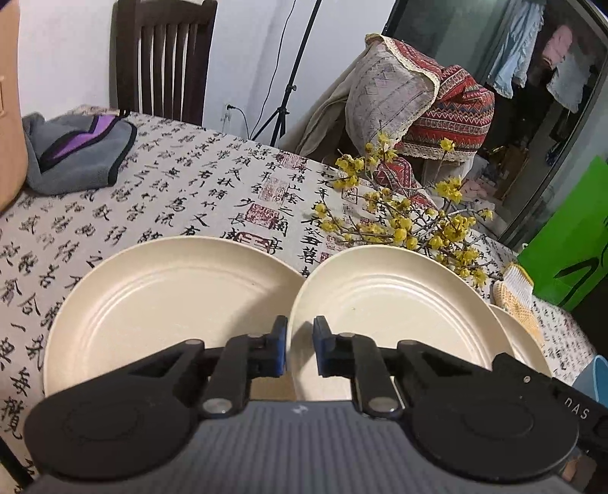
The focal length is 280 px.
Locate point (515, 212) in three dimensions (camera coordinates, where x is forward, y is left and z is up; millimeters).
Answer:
(2758, -2631, 491)

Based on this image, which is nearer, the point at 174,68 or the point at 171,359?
the point at 171,359

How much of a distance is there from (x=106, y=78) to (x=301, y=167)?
0.496 m

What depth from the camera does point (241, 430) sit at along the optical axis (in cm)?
5.0

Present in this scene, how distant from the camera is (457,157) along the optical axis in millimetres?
810

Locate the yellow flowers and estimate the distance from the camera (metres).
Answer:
(402, 224), 0.244 metres

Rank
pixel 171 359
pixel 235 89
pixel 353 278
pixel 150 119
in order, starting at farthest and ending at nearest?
1. pixel 235 89
2. pixel 150 119
3. pixel 353 278
4. pixel 171 359

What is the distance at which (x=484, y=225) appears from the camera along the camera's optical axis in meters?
2.433

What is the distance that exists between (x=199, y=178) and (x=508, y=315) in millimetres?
403

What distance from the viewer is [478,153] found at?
300.4 cm

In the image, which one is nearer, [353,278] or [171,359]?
[171,359]

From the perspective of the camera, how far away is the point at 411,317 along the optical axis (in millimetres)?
211

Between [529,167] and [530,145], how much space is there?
373mm

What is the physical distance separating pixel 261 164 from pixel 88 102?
0.438 m

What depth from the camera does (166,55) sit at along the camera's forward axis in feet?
1.793

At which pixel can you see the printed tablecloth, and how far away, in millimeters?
[189,198], 286 millimeters

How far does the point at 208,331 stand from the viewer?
0.191 metres

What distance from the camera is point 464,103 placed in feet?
2.299

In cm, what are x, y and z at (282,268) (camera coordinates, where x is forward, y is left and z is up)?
(22.5, 1.6, -1.3)
